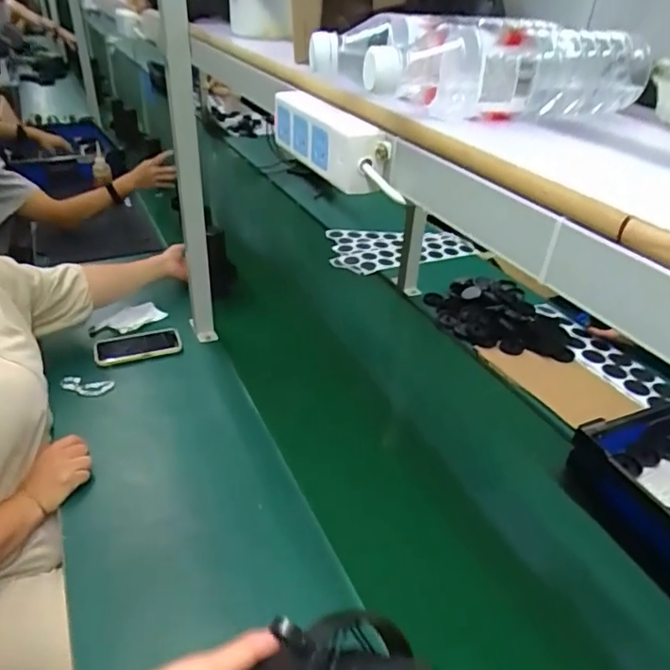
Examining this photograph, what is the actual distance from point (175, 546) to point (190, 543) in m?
0.021

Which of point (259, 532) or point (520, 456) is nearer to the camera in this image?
point (259, 532)

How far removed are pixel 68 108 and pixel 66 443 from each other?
1977mm

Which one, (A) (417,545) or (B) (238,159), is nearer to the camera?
(A) (417,545)

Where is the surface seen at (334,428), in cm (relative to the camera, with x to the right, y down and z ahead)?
(-0.1, 22.6, 129.9)

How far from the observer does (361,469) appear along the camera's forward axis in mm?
1214

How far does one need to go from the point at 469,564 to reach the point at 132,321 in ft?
2.721

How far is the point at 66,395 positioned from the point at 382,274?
0.831 m

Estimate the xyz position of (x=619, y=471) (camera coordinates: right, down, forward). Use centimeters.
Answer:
(42.6, 20.4, 80.8)

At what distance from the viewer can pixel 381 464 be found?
47.28 inches

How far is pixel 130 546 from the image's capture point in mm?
834

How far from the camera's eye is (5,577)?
0.775 m

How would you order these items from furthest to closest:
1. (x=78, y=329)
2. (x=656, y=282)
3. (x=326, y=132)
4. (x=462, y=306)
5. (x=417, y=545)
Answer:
1. (x=462, y=306)
2. (x=78, y=329)
3. (x=417, y=545)
4. (x=656, y=282)
5. (x=326, y=132)

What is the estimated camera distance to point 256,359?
141.6 centimetres

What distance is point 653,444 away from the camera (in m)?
0.968

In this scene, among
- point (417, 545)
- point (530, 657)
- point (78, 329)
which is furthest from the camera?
point (78, 329)

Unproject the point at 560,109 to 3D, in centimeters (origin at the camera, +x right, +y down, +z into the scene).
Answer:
(17.2, -17.2, 41.3)

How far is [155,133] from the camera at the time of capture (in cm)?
214.8

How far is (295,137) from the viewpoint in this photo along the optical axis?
1.696ft

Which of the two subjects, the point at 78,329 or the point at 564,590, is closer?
the point at 564,590

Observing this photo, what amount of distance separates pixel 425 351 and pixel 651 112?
33.86 inches

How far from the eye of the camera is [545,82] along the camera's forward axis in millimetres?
406

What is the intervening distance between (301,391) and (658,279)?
81.9cm
